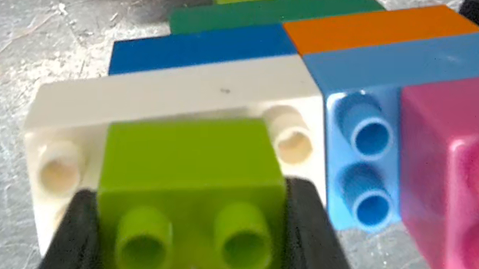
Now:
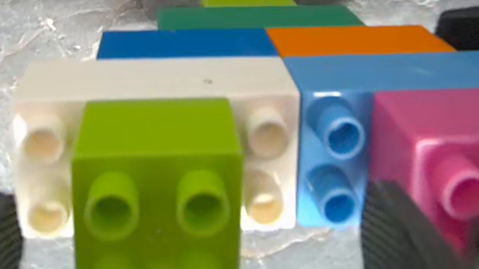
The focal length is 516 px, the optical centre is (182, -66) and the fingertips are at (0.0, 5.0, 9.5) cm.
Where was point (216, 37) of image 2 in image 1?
[234, 38]
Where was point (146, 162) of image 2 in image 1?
[178, 195]
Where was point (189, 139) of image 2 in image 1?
[223, 169]
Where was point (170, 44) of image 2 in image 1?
[186, 49]
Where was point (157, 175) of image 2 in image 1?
[191, 210]
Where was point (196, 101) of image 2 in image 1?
[224, 121]
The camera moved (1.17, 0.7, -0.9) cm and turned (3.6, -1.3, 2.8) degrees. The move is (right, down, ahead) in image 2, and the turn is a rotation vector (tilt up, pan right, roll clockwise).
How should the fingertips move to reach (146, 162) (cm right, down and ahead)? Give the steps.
In image 1: (178, 195)
Lens distortion: small
Without the rotation = (178, 195) rotated by (-3.6, 1.3, -2.8) degrees = (204, 237)
Parallax in y = 237 - 162 = 75 px
Pixels from centre = 237 - (-66) = 303 px
Depth = (focal length * move down - pixels from centre * move ahead) / parallax = (516 * 0.7 - 303 * (-0.9)) / 75 = (361.2 - (-272.7)) / 75 = 633.9 / 75 = 8.5 cm
Right of the camera ≈ -0.6 cm
Down from the camera ≈ 3.5 cm
Offset = (right, down, depth) - fingertips = (-0.6, 3.5, 8.5) - (0.0, 5.0, 9.5) = (-0.6, -1.5, -1.0) cm
Between the fingers? no
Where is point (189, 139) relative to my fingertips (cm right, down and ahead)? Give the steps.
In image 1: (223, 169)
Lens distortion: small
Without the rotation = (223, 169) rotated by (-3.6, 1.3, -2.8) degrees = (249, 207)
Parallax in y = 207 - 139 = 68 px
Pixels from centre = 207 - (-66) = 273 px
Depth = (focal length * move down - pixels from centre * move ahead) / parallax = (516 * 0.7 - 273 * (-0.9)) / 68 = (361.2 - (-245.7)) / 68 = 606.9 / 68 = 8.9 cm
Right of the camera ≈ 0.1 cm
Down from the camera ≈ 3.3 cm
Offset = (right, down, depth) - fingertips = (0.1, 3.3, 8.9) - (0.0, 5.0, 9.5) = (0.1, -1.7, -0.6) cm
Between the fingers? maybe
